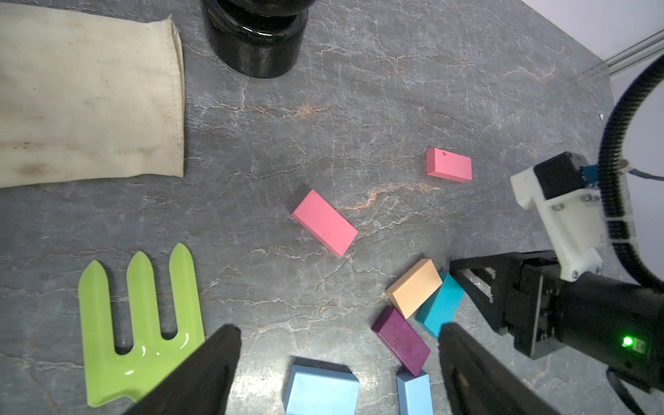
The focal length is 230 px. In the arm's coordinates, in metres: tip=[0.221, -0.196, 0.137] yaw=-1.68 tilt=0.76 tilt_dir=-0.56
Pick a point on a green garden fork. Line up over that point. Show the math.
Green garden fork: pixel (128, 375)
Spot straight below the gripper: (280, 292)
Gap right in the image ≈ -0.102 m
Gap up in the image ≈ -0.045 m
Image right, in the arm's axes = (cos(yaw), sin(yaw)) = (cos(-1.68), sin(-1.68)) = (-0.109, -0.994)
Image up, in the arm's axes = (-sin(yaw), cos(yaw)) = (0.994, -0.109)
Move = gap right × image right + gap up × image up = -0.102 × (-0.109, -0.994) + (-0.045) × (0.994, -0.109) = (-0.034, 0.106) m
Goal = tip + move = (0.221, -0.196) + (-0.034, 0.106) = (0.187, -0.090) m
Length of the move = √((-0.034)² + 0.106²) = 0.111 m
Lined up already (within 0.02 m)? 0.111 ≥ 0.02, so no
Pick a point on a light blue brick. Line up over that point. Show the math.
Light blue brick: pixel (321, 392)
Spot straight below the gripper: (280, 292)
Gap right in the image ≈ 0.035 m
Gap up in the image ≈ -0.076 m
Image right, in the arm's axes = (cos(yaw), sin(yaw)) = (cos(-1.68), sin(-1.68)) = (-0.109, -0.994)
Image up, in the arm's axes = (-sin(yaw), cos(yaw)) = (0.994, -0.109)
Move = gap right × image right + gap up × image up = 0.035 × (-0.109, -0.994) + (-0.076) × (0.994, -0.109) = (-0.079, -0.027) m
Goal = tip + move = (0.221, -0.196) + (-0.079, -0.027) = (0.142, -0.223) m
Length of the move = √((-0.079)² + (-0.027)²) = 0.083 m
Lined up already (within 0.02 m)? 0.083 ≥ 0.02, so no
